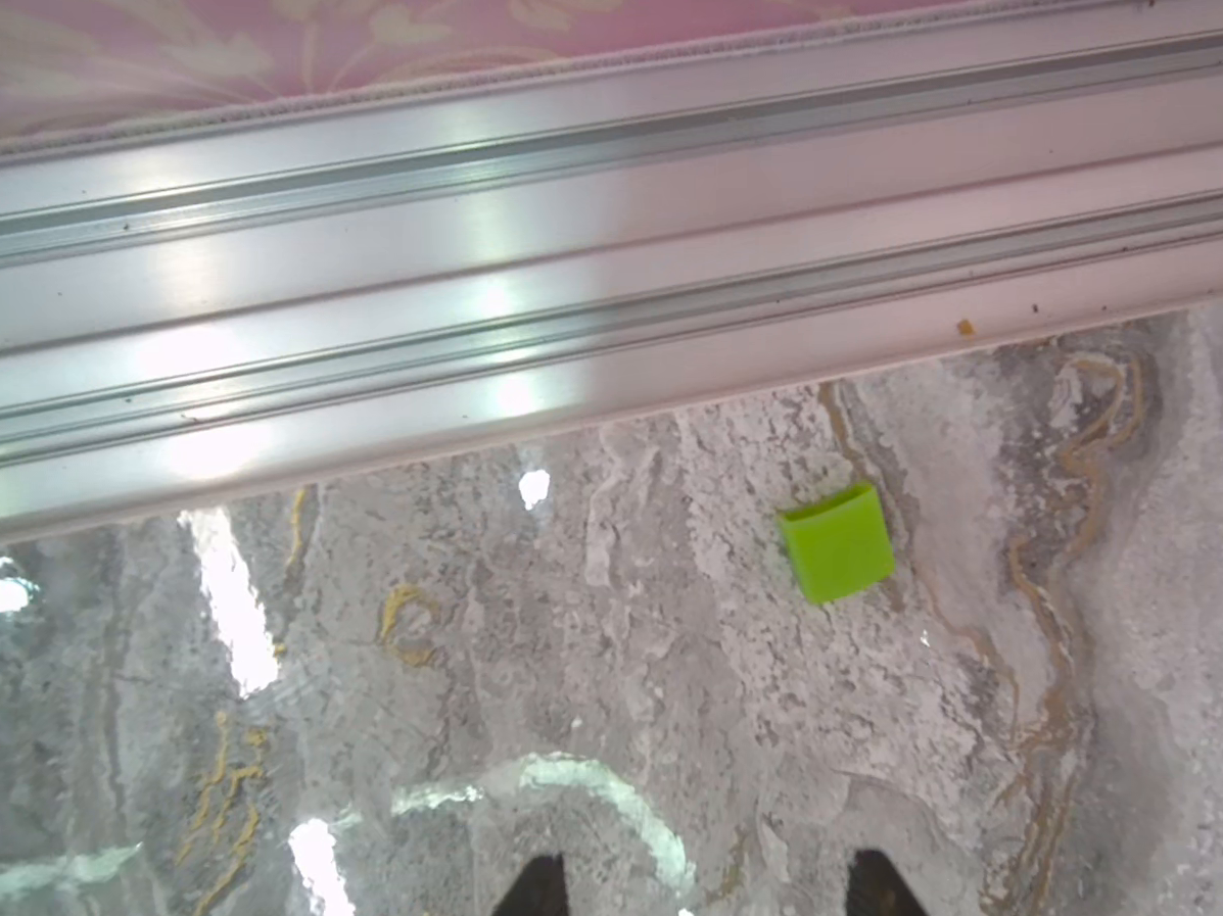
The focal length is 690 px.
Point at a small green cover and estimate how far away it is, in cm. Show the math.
Pixel: (835, 534)
Endpoints: (790, 559), (885, 528)
Apparent size = sqrt((885 - 790)^2 + (559 - 528)^2) = 100 px
Real size: about 1.9 cm
Depth = focal length * real size / apparent size = 690 * 1.9 / 100 = 13.1 cm
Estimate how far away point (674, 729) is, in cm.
13.8
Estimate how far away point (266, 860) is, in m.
0.131
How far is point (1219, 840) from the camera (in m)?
0.163
